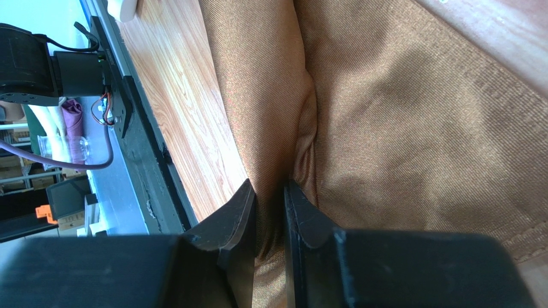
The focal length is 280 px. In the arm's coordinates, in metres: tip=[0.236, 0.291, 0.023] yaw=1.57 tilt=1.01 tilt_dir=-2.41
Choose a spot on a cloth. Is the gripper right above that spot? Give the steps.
Cloth: pixel (377, 112)
Where the gripper would land: (288, 179)
Error right in the picture ≈ 0.052 m
Error up in the picture ≈ 0.040 m
Picture right, in the arm's axes = (cos(yaw), sin(yaw)) = (cos(1.57), sin(1.57)) = (0.001, 1.000)
Picture up, in the arm's axes = (-sin(yaw), cos(yaw)) = (-1.000, 0.001)
Move = error right * picture right + error up * picture up = 0.052 * (0.001, 1.000) + 0.040 * (-1.000, 0.001) = (-0.040, 0.052) m
Goal = tip + move = (0.236, 0.291) + (-0.040, 0.052) = (0.196, 0.343) m
Distance to move = sqrt((-0.040)^2 + 0.052^2) = 0.066 m
Lined up (within 0.02 m)? 0.066 >= 0.02, so no
